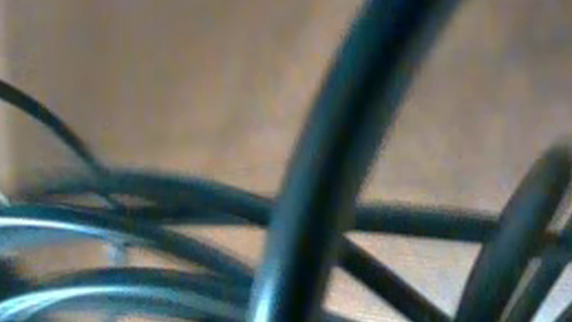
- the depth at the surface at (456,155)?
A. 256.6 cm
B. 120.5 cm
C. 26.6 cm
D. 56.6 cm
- C
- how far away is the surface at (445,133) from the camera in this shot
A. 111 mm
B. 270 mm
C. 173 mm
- B
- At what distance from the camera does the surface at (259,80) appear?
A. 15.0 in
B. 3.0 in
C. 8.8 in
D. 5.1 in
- A
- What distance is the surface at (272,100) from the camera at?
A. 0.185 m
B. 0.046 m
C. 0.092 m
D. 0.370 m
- D
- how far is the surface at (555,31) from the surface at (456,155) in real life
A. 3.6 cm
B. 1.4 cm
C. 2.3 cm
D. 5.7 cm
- D
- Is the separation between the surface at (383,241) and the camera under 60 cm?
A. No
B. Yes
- B
